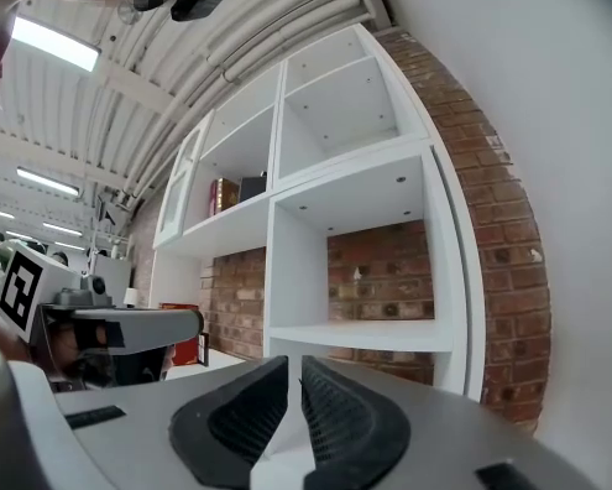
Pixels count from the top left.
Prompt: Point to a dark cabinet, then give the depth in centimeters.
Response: I can't find the dark cabinet in this picture.

